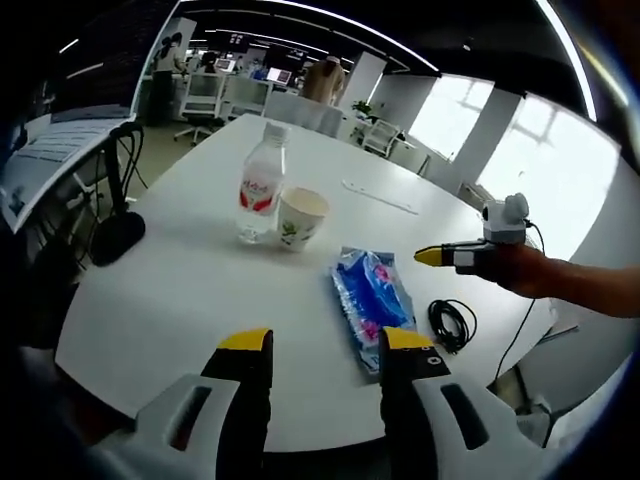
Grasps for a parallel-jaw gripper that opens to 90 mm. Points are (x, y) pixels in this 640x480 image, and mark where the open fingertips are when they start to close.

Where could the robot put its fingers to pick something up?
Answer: [[455, 321], [472, 339]]

